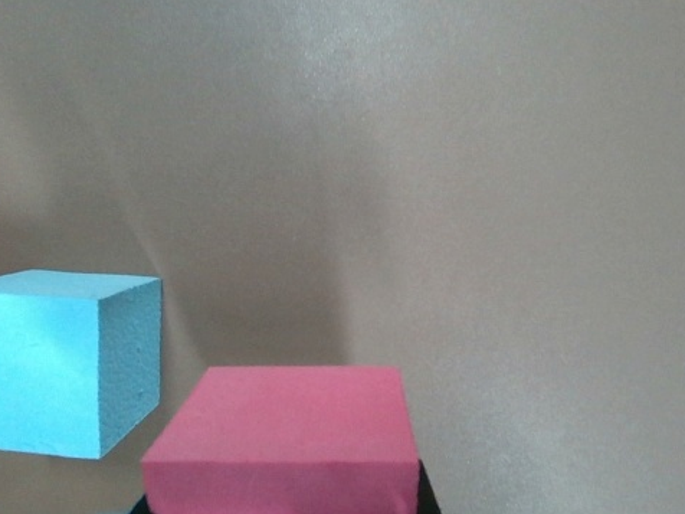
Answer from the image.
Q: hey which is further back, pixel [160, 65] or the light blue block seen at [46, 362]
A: pixel [160, 65]
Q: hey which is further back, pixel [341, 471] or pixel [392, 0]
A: pixel [392, 0]
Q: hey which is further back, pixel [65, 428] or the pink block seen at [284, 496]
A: pixel [65, 428]
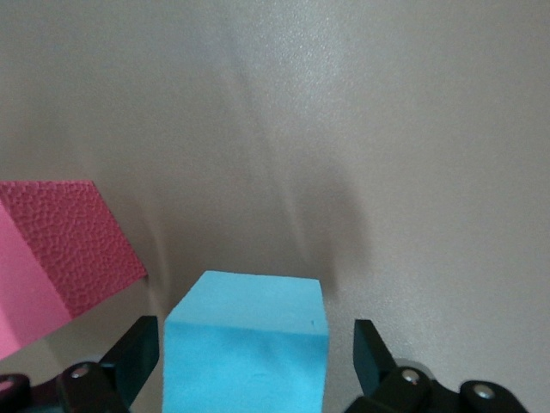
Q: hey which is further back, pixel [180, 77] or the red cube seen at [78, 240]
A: pixel [180, 77]
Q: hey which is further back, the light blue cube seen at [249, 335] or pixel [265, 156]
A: pixel [265, 156]
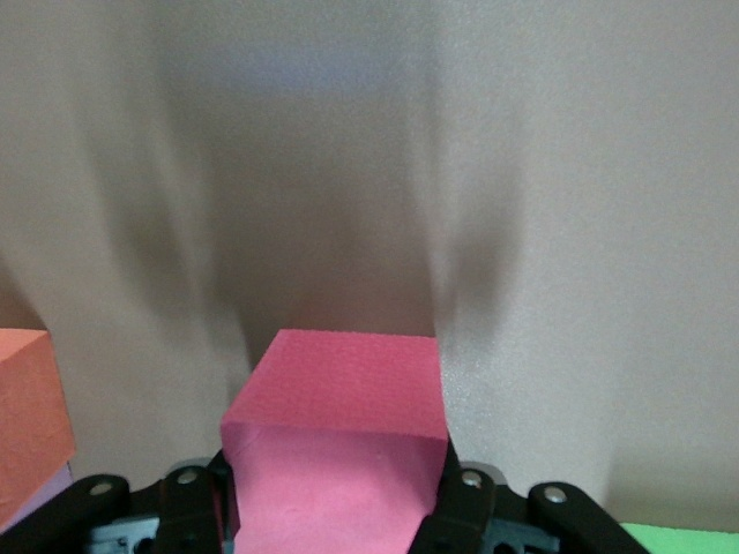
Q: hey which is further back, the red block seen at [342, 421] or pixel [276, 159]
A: pixel [276, 159]
